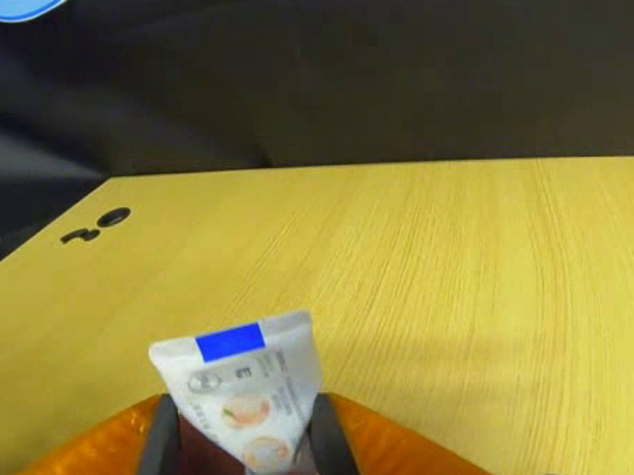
At which pixel can you see the table, and how far away, in meters?
column 528, row 317, 0.29m
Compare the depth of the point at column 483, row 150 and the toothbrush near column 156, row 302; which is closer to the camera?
not in this picture
